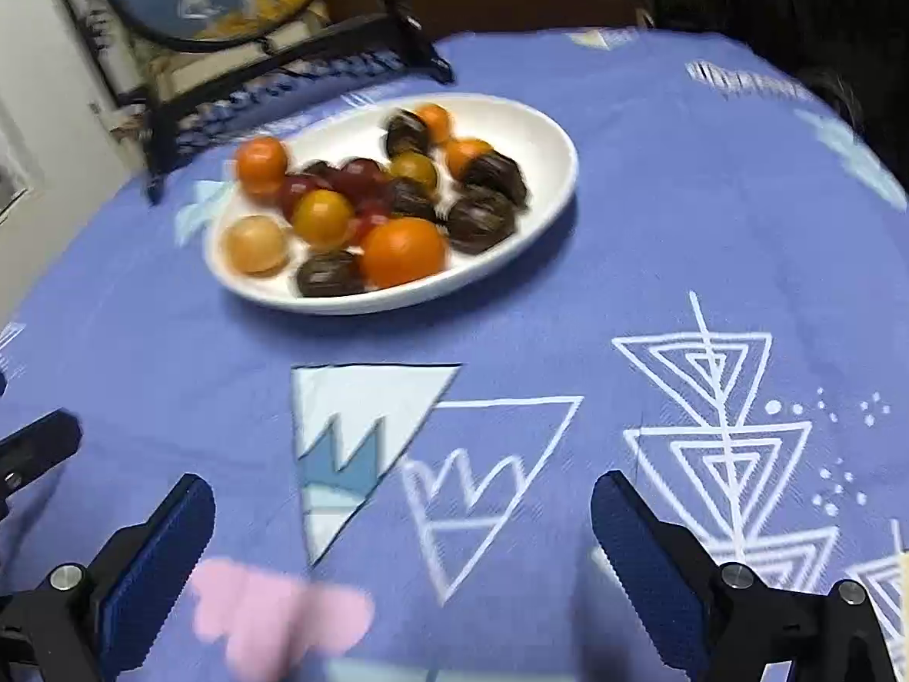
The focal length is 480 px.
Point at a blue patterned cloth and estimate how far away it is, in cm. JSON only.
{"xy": [403, 627], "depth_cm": 15.0}
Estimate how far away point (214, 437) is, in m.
0.232
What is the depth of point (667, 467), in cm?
16.4
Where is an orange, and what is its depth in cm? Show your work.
Position in the image: (403, 249)
Opposite edges: (360, 263), (443, 237)
Apparent size = √((443 - 360)² + (263 - 237)²) = 87 px
Physical size ≈ 4.4 cm
Distance from the camera = focal length · physical size / apparent size = 480 · 4.4 / 87 = 24.3 cm
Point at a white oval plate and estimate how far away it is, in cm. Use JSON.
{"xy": [518, 131], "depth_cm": 32.3}
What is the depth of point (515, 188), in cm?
25.9
